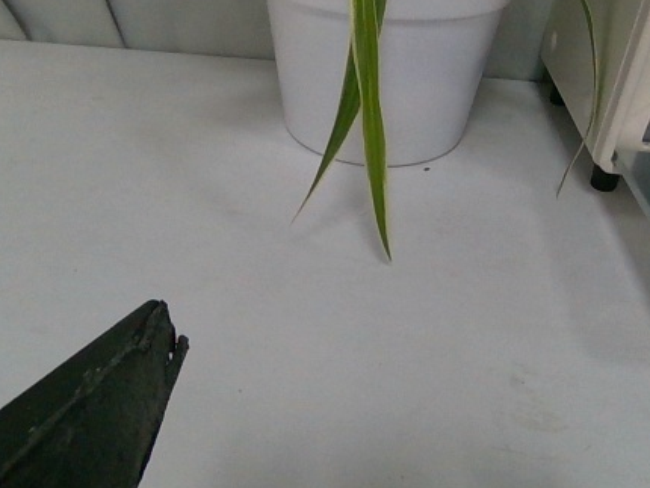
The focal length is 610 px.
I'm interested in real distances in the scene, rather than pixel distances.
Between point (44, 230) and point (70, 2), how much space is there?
0.998 ft

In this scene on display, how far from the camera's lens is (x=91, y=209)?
0.370 m

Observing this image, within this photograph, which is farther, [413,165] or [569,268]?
[413,165]

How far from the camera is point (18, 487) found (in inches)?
2.57

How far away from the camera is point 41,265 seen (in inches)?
12.87

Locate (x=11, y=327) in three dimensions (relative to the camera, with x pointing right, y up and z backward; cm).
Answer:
(-14.6, -3.9, -29.1)

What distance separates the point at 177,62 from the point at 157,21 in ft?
0.139

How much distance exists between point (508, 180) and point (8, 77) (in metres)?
0.422

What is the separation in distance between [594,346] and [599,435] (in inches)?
2.05

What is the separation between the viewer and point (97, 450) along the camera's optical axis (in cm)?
7.9

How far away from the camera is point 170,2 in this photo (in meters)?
0.545

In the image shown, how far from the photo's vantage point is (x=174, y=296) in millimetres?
309

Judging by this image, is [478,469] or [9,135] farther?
[9,135]

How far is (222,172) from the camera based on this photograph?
405mm

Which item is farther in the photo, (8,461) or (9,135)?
(9,135)

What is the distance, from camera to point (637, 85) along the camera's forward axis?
12.90 inches

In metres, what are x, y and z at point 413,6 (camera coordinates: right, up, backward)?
(0.049, 0.130, -0.323)

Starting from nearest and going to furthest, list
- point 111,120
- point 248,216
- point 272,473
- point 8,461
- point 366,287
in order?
point 8,461
point 272,473
point 366,287
point 248,216
point 111,120

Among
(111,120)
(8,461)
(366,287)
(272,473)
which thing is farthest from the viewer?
(111,120)

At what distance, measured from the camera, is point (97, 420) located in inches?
3.08

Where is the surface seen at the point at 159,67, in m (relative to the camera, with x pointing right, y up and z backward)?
(-0.150, 0.161, -0.549)

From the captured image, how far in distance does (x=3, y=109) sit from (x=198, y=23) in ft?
0.608

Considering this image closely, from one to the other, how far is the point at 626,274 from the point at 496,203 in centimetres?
9.1
